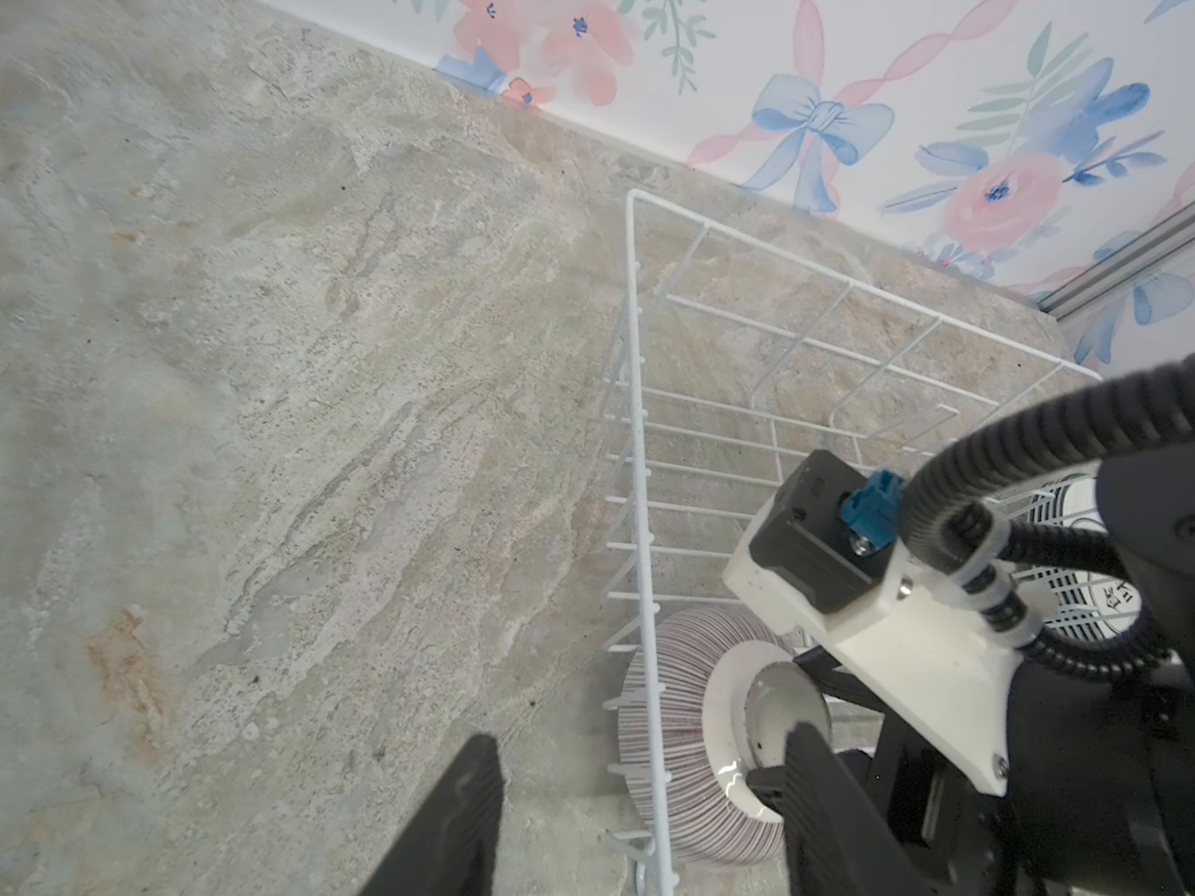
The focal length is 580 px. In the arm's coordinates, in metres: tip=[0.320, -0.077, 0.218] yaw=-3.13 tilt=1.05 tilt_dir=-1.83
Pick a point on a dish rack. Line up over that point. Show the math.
Dish rack: pixel (769, 359)
Going straight down, the gripper lands at: (428, 780)
Error right in the picture ≈ 0.225 m
Error up in the picture ≈ 0.282 m
Picture right, in the arm's axes = (cos(yaw), sin(yaw)) = (cos(-3.13), sin(-3.13)) = (-1.000, -0.012)
Picture up, in the arm's axes = (-sin(yaw), cos(yaw)) = (0.012, -1.000)
Move = error right · picture right + error up · picture up = 0.225 · (-1.000, -0.012) + 0.282 · (0.012, -1.000) = (-0.222, -0.285) m
New position = tip + move = (0.320, -0.077) + (-0.222, -0.285) = (0.098, -0.362) m
Distance to move = √((-0.222)² + (-0.285)²) = 0.361 m
Lined up before the move (within 0.02 m)? 0.361 ≥ 0.02, so no
